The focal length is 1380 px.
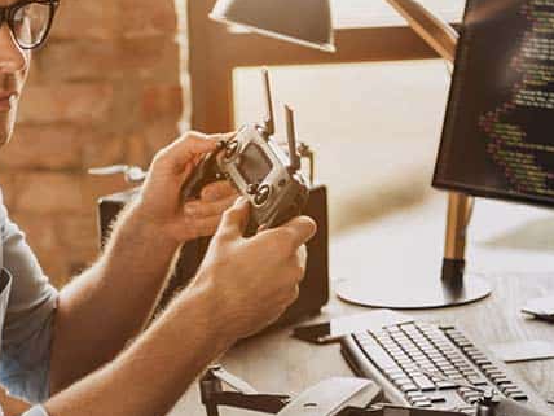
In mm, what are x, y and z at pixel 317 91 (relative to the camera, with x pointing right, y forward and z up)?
(78, 2703, 226)

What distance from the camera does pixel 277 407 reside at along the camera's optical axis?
1.54 metres

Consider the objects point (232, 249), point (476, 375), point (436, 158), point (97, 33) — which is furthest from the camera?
point (97, 33)

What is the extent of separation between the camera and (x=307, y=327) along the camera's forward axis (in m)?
1.93

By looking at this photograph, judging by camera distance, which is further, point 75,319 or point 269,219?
point 75,319

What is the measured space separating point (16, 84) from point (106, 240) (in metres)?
0.47

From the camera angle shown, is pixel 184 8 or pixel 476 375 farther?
pixel 184 8

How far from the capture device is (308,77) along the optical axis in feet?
8.85

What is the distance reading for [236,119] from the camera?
8.88ft

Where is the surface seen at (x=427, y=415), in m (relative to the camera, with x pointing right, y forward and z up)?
(0.16, 1.46, -0.22)

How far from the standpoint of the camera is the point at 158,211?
1.74 meters

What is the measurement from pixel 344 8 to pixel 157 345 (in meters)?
1.48

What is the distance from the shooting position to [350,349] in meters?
1.79

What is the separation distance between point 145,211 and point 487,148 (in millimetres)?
488

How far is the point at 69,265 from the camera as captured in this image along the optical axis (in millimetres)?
2532

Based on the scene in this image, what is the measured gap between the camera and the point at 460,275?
2156 mm

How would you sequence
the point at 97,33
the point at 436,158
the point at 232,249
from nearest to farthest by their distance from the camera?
the point at 232,249, the point at 436,158, the point at 97,33

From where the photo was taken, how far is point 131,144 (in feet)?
8.21

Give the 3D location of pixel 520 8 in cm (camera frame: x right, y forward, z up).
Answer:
(32, 188, 27)

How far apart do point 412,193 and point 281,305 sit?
1.39 metres

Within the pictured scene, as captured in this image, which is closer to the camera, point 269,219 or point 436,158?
point 269,219

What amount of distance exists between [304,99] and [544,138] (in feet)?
2.99

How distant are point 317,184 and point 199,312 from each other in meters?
0.77
